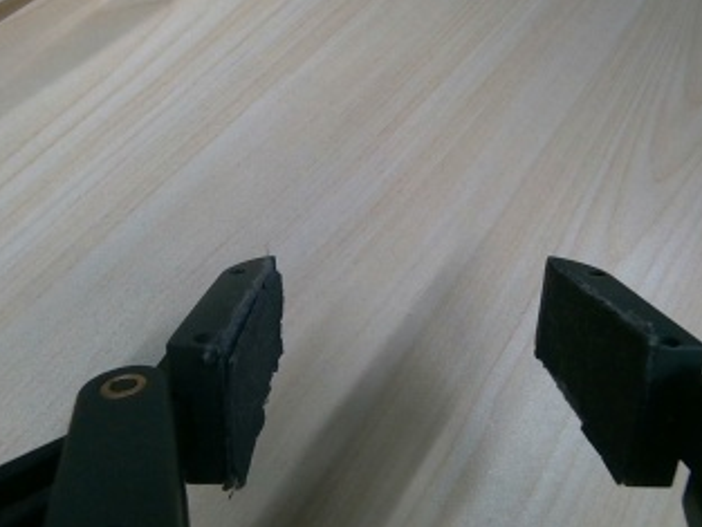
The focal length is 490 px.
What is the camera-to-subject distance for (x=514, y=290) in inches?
5.65

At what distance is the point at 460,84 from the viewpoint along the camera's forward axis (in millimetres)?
170

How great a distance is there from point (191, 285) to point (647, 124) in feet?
0.550

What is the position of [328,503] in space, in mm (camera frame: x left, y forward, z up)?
(5, 117, -58)

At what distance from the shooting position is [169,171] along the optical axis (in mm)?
144

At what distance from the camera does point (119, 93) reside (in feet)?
0.498

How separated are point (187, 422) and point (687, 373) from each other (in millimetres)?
71

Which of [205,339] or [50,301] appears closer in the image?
[205,339]

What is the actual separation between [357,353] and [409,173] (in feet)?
0.196

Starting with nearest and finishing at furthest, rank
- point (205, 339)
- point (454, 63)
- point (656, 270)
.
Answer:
1. point (205, 339)
2. point (656, 270)
3. point (454, 63)

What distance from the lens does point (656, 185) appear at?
6.48 inches

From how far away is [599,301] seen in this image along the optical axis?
0.261 ft

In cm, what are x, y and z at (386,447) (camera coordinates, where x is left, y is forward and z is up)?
(-0.9, 12.3, -4.7)

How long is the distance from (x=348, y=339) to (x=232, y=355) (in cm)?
6.5

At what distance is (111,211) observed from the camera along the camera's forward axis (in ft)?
0.451

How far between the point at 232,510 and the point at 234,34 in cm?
14.5

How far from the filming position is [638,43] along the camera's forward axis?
0.190 meters

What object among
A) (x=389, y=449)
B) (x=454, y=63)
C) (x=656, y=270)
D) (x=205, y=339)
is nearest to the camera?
(x=205, y=339)

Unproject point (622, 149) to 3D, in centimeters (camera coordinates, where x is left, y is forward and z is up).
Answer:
(-9.7, 16.9, 4.1)

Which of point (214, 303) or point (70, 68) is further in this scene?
point (70, 68)

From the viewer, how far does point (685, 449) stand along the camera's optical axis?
68mm

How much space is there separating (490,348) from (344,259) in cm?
4.9
